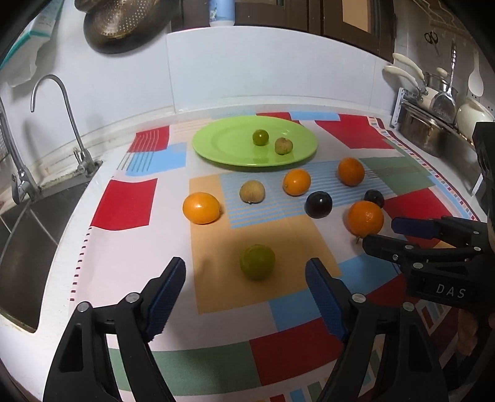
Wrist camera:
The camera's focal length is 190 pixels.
Passing an item from the spot of the small green fruit at column 260, row 137 to the spot of the large orange at column 365, row 217, which image direction does it move: right or left?
Right.
Consider two statements: the small green fruit at column 260, row 137 is to the right of the large orange at column 365, row 217, and the small green fruit at column 260, row 137 is to the left of the large orange at column 365, row 217. Which statement fails, the first claim or the second claim?
The first claim.
By the rule that equal-sized things look smaller with distance, which of two equal-sized objects at these positions would seem smallest, the large orange at column 365, row 217 or the small green fruit at column 260, row 137?
The small green fruit.
